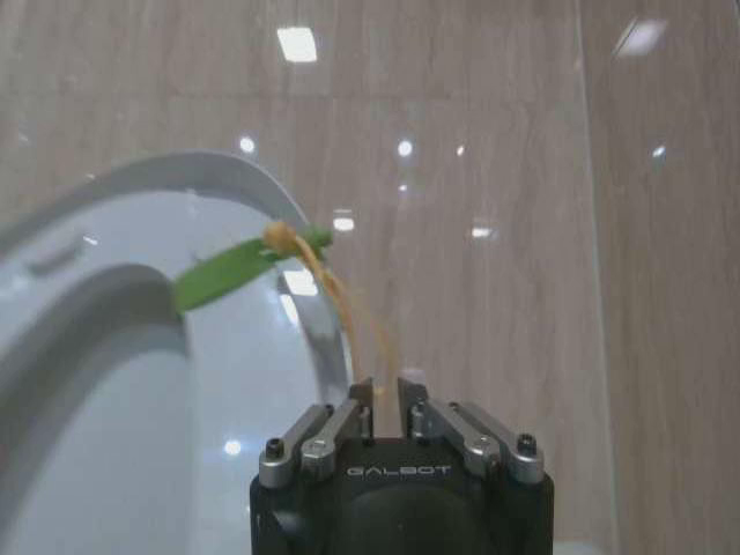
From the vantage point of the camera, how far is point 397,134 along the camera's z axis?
717 mm

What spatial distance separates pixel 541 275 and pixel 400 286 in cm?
24.7

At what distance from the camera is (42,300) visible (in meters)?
0.27

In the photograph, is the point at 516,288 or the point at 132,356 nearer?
the point at 132,356

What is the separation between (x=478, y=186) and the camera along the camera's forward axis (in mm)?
689

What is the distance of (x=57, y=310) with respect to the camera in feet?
0.90

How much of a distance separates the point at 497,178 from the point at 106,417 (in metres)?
0.63

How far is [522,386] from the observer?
2.065 feet

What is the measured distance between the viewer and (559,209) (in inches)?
26.52

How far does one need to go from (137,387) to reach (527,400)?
56.3 cm

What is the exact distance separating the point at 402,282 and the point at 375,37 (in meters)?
0.39

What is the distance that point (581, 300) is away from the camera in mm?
644

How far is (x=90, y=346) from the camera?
0.963 ft

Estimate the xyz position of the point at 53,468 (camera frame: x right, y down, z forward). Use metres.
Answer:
(-0.233, 0.102, 0.271)

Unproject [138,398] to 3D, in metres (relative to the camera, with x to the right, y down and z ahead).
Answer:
(-0.184, 0.068, 0.292)

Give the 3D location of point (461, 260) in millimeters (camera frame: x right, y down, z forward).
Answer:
(158, -29, 666)

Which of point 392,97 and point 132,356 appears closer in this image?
point 132,356

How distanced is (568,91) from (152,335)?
2.480 ft

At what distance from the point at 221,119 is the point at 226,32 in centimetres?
15.2

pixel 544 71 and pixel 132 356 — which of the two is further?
pixel 544 71

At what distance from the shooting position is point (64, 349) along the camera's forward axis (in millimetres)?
282
